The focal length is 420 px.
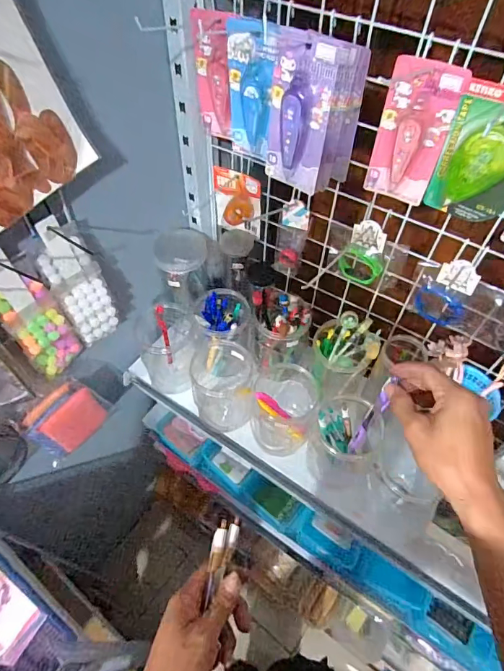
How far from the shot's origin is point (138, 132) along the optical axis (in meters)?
0.583

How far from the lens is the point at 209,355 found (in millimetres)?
759

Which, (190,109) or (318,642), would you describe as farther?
(318,642)

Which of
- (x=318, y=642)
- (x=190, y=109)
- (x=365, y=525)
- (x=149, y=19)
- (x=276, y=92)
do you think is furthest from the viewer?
(x=318, y=642)

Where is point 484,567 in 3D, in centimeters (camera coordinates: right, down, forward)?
(20.5, 20.4, 37.0)

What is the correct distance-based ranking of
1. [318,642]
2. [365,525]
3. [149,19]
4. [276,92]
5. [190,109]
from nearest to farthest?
[276,92] → [149,19] → [190,109] → [365,525] → [318,642]

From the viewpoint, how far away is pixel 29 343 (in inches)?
21.55

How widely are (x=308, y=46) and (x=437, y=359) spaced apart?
437 mm

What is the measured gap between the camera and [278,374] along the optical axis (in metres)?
0.785

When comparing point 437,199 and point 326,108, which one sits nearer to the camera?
point 326,108

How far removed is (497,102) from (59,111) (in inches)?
17.01

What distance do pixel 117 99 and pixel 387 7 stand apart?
37.9 cm

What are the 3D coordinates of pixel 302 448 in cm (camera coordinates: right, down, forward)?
(8.1, 18.3, 68.2)

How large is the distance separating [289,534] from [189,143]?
27.90 inches

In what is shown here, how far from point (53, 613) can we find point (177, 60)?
77.3cm

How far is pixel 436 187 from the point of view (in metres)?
0.498

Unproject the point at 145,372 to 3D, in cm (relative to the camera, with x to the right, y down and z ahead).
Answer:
(-19.6, 6.8, 77.4)

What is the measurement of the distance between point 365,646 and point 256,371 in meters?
0.813

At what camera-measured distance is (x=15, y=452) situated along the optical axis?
67.8 centimetres

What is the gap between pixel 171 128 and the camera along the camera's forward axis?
2.045 ft

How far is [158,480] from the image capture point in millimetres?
1276

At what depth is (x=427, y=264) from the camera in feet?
1.894

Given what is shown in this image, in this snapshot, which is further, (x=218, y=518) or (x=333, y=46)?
(x=218, y=518)
